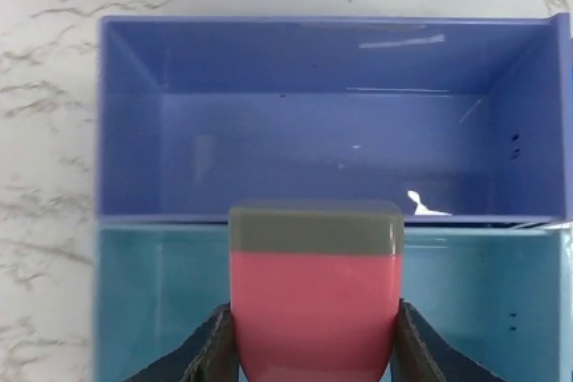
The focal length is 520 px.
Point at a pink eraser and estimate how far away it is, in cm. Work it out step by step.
Location: (313, 268)
Edge pixels: (231, 301), (398, 301)
Size in pixels = 398 - 231 = 167 px
Real size: about 4.2 cm
Distance from the camera = focal length * real size / size in pixels = 520 * 4.2 / 167 = 13.1 cm
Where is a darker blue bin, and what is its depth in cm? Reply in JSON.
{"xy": [443, 116], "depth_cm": 25.6}
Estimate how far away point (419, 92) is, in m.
0.255
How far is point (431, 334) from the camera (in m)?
0.117
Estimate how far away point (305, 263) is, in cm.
12.9
